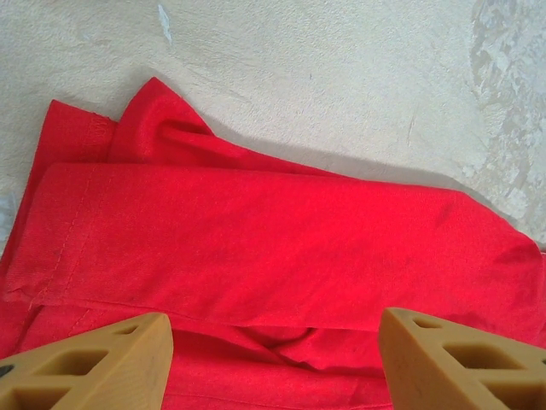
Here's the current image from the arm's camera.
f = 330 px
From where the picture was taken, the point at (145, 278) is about 14.5 cm away.
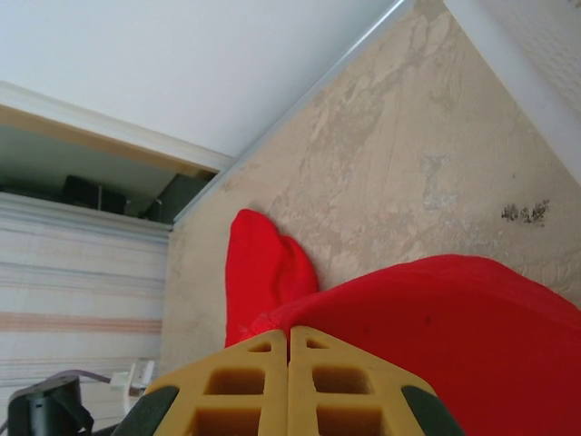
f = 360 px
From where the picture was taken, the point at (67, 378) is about 43.4 cm away.
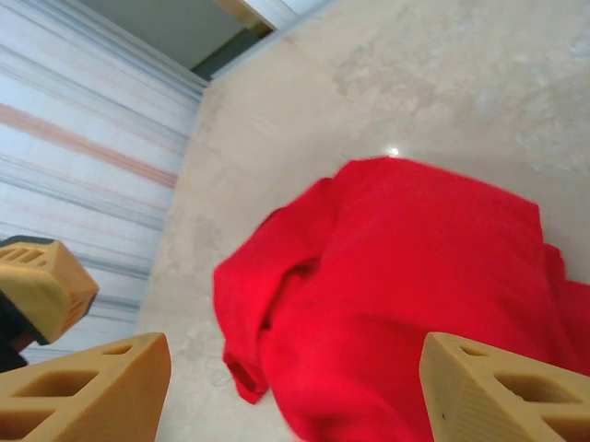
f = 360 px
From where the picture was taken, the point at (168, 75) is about 85.2 cm away.
